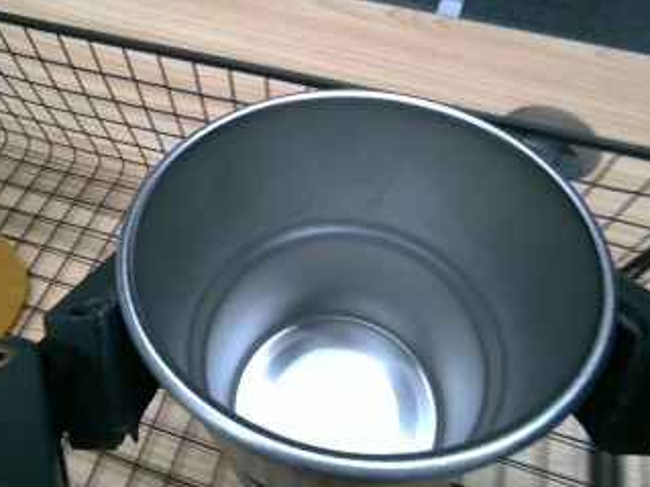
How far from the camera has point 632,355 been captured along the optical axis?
66mm

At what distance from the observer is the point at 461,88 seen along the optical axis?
240 mm

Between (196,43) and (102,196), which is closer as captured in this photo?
(102,196)

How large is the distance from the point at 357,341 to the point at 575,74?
0.216 metres

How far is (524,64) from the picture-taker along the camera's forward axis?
0.820 ft

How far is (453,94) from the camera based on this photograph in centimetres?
23.7

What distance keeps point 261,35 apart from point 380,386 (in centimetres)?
22.3

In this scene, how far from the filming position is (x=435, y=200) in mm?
95

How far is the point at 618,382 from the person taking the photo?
68mm

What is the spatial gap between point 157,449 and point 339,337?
8.0cm

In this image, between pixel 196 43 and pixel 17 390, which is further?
pixel 196 43

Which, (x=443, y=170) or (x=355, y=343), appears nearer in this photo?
(x=443, y=170)

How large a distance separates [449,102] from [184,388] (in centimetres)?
22.1

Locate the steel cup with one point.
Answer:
(367,294)

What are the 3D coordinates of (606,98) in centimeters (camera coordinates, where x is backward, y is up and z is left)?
(-23.8, 7.7, -14.8)

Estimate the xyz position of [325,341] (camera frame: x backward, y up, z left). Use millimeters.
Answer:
(-121, -27, 0)

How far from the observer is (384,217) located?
101mm

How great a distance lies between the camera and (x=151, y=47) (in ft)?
0.475
